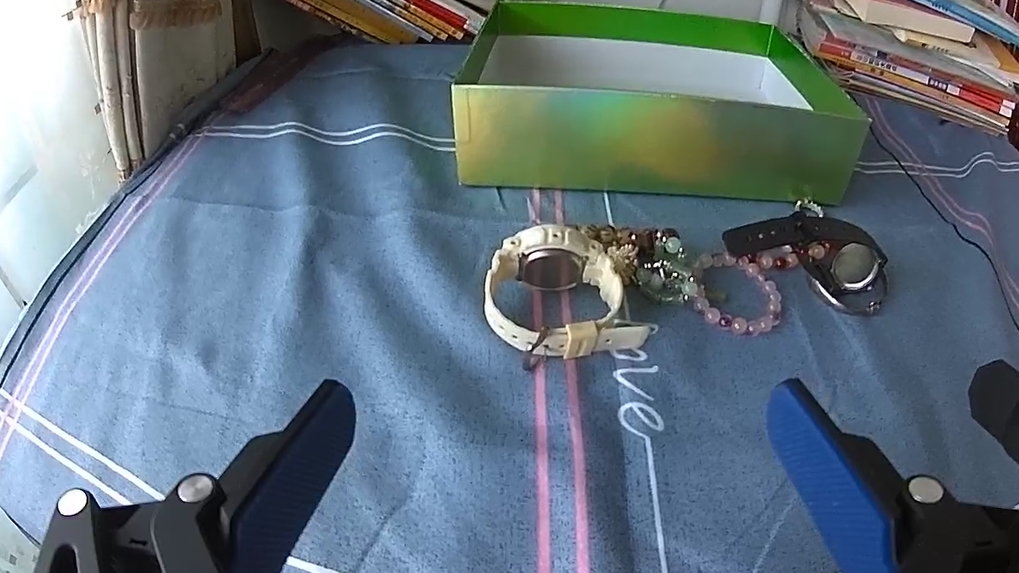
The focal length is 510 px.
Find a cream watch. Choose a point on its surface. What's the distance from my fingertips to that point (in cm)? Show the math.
Where the fingertips would meet: at (557, 370), depth ~ 13.1 cm
Cream watch: at (542, 256), depth ~ 24.0 cm
Ahead = object depth - fingertip depth = 24.0 - 13.1 = 10.9 cm
Right of the fingertips ~ -0.7 cm
Down from the fingertips ~ -2.6 cm
Total distance = sqrt(ahead**2 + right**2 + down**2) = sqrt(10.9**2 + (-0.7)**2 + (-2.6)**2) = 11.2 cm
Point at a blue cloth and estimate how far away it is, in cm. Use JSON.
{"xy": [593, 532], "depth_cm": 16.6}
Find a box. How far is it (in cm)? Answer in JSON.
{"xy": [565, 96], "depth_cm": 28.5}
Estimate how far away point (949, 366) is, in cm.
22.0
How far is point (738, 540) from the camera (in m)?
0.162
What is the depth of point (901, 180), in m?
0.367
